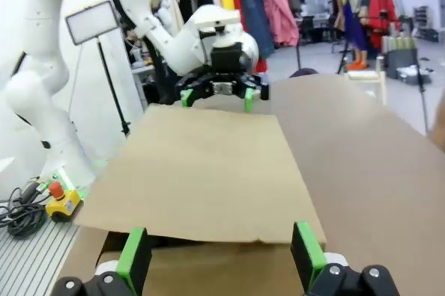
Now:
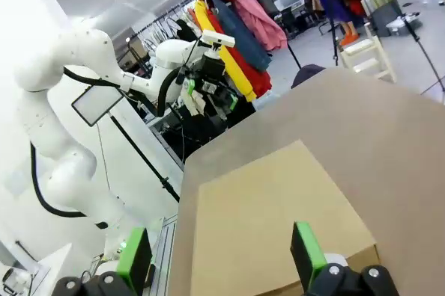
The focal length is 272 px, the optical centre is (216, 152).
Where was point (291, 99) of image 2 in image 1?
[278, 84]
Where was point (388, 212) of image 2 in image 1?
[351, 211]
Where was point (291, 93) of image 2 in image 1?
[280, 79]
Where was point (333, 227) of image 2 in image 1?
[286, 203]
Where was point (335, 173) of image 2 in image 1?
[303, 160]
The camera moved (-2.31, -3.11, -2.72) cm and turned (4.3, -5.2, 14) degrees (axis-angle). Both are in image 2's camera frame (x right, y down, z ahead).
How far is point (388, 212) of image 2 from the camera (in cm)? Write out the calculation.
Match in image 1: (351, 211)
Lens distortion: too large to triangulate
Depth: about 30.0 cm
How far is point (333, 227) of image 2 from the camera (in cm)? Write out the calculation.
Match in image 1: (286, 203)
Lens distortion: too large to triangulate
Depth: about 23.2 cm
